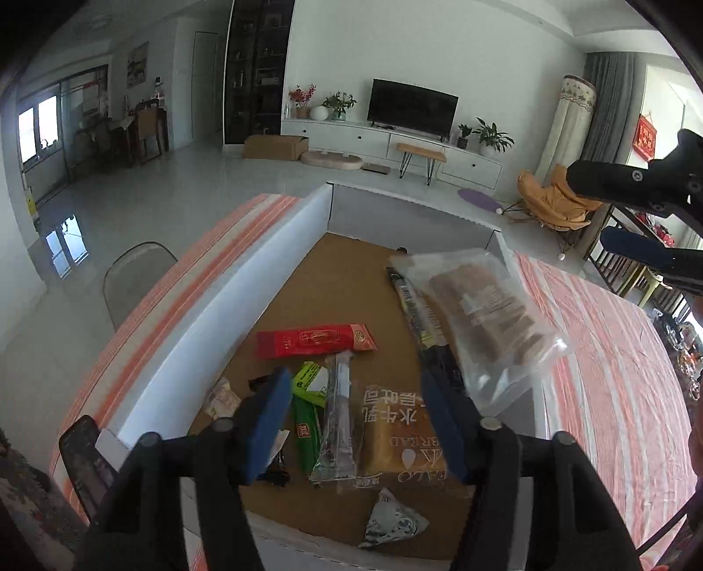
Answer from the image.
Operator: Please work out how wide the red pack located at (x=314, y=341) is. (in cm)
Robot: roughly 3 centimetres
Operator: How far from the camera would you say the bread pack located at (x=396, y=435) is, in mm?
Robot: roughly 198 millimetres
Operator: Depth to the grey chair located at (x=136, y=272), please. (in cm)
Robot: roughly 53 centimetres
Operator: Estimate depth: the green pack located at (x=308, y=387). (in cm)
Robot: roughly 25 centimetres
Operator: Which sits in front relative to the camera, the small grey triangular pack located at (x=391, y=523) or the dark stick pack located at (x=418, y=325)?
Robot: the small grey triangular pack
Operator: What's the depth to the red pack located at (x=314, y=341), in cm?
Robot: roughly 28 centimetres
